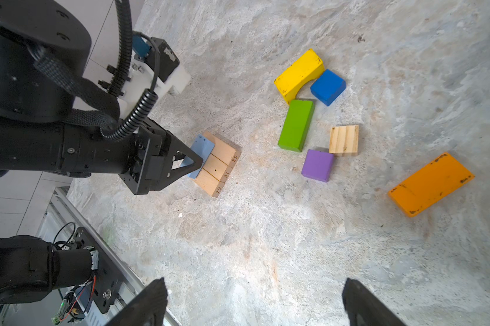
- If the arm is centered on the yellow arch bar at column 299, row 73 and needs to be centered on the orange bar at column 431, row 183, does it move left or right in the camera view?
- right
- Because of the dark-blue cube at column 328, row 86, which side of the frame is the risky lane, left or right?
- right
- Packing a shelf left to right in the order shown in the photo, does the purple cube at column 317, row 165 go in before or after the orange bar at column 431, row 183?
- before
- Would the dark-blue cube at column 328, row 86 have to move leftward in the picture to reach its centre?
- yes
